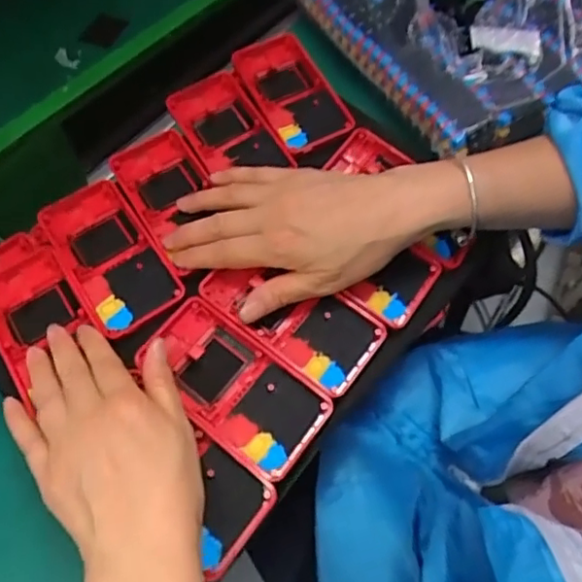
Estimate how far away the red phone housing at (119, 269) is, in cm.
44.2
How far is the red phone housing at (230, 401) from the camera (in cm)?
38.8
